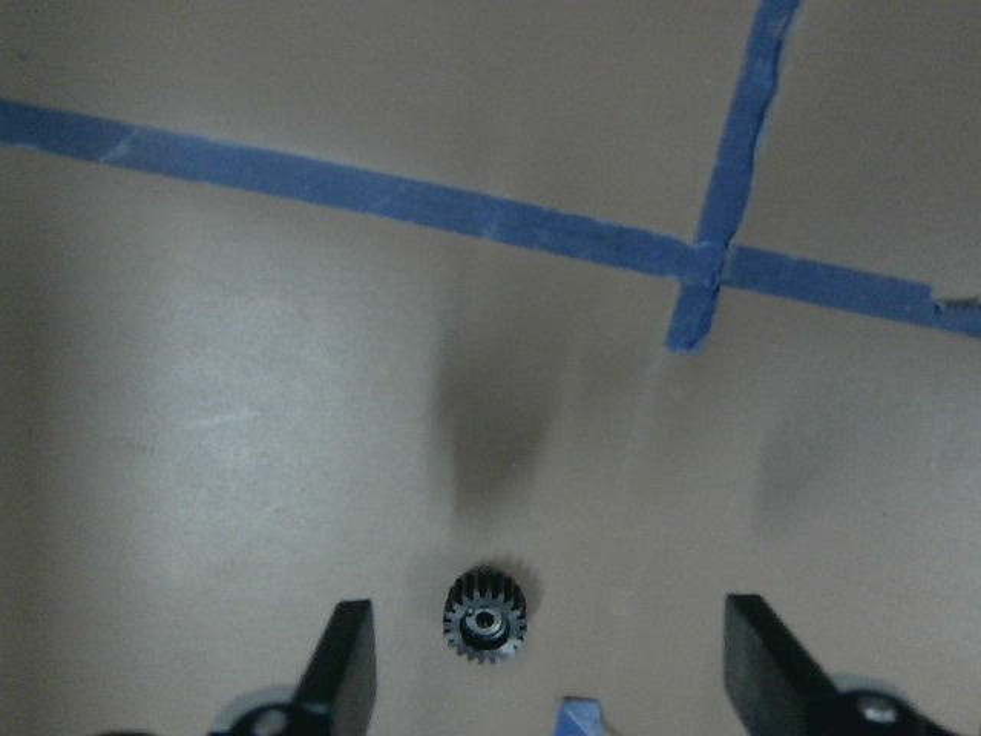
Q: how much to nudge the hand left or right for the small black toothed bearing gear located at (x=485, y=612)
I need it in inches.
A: left 0.6
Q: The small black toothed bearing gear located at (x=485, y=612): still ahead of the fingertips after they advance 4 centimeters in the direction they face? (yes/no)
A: no
